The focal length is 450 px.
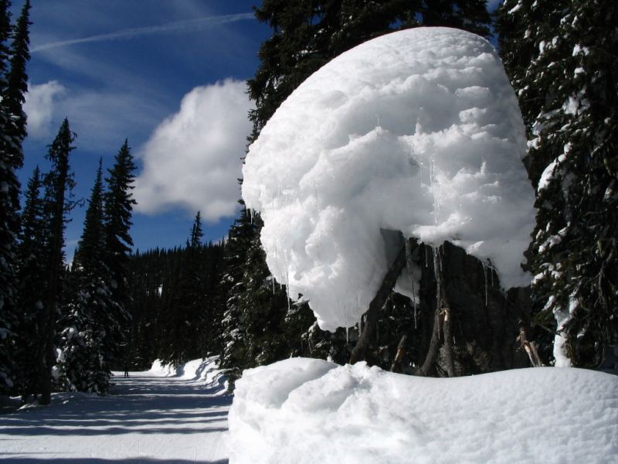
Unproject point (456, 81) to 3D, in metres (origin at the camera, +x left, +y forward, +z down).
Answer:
(-0.69, 2.10, -0.71)

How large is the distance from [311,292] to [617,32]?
7091 mm

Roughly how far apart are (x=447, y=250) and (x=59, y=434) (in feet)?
39.1

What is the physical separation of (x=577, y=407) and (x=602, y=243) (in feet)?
19.7

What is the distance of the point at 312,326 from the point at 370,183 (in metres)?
6.19

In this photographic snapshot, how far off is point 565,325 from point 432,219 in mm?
6035

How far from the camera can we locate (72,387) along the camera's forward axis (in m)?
22.2

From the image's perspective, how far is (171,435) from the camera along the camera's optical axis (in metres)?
10.9

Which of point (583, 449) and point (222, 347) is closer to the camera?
point (583, 449)

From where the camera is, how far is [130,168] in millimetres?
29641

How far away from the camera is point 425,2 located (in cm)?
777

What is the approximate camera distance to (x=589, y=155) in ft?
21.9

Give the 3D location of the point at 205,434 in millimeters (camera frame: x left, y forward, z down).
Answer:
(2554, 10961, 4966)

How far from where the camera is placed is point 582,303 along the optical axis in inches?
259

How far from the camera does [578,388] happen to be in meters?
1.48

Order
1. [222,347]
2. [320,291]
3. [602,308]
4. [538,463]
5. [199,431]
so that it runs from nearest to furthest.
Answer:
[538,463], [320,291], [602,308], [199,431], [222,347]

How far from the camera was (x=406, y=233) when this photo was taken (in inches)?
78.1

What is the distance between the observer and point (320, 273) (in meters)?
2.11

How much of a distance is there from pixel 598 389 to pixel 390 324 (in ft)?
18.0

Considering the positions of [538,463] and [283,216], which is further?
[283,216]

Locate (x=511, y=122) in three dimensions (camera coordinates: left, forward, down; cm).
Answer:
(-94, 207, -51)

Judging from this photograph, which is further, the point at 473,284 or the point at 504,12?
the point at 504,12

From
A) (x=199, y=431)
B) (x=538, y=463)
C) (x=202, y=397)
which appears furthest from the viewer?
(x=202, y=397)
